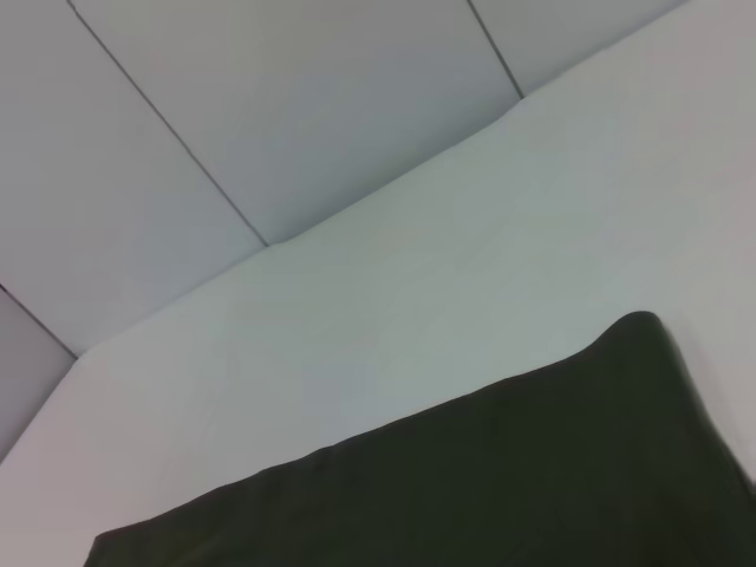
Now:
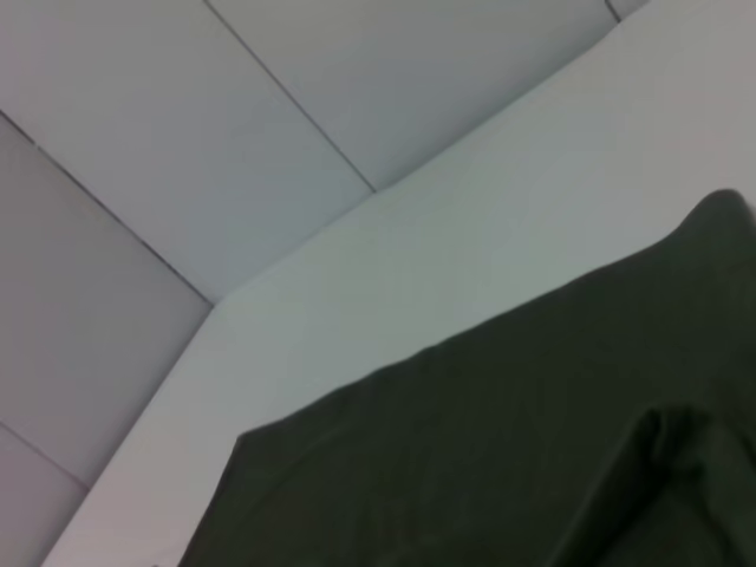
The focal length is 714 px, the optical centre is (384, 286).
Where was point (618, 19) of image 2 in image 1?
[521, 95]
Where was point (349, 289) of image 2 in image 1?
[235, 359]
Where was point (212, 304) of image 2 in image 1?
[75, 356]
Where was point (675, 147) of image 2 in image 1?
[585, 247]
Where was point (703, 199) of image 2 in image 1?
[619, 319]
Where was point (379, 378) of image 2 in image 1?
[267, 479]
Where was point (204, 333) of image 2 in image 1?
[66, 390]
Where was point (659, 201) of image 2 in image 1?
[572, 307]
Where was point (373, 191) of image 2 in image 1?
[266, 245]
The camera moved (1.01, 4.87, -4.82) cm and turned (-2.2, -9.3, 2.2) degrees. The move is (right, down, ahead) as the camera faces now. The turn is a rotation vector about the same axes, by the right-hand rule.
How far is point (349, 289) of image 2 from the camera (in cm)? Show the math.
Same point in image 1: (235, 359)
Lens distortion: small
Corrected for the turn = (235, 359) rotated by (2.2, 9.3, -2.2) degrees = (356, 334)
Parallax in y = 334 - 289 = 45 px
Pixels from centre = 334 - 286 = 48 px
Depth = (focal length · move down - pixels from centre · move ahead) / parallax = (714 · 4.87 - 48 · (-4.82)) / 45 = (3477.18 - (-231.36)) / 45 = 3708.54 / 45 = 82.4 cm
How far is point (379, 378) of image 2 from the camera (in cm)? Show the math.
Same point in image 1: (267, 479)
Lens distortion: small
Corrected for the turn = (267, 479) rotated by (2.2, 9.3, -2.2) degrees = (391, 450)
Parallax in y = 450 - 378 = 72 px
Pixels from centre = 450 - 286 = 164 px
Depth = (focal length · move down - pixels from centre · move ahead) / parallax = (714 · 4.87 - 164 · (-4.82)) / 72 = (3477.18 - (-790.48)) / 72 = 4267.66 / 72 = 59.3 cm
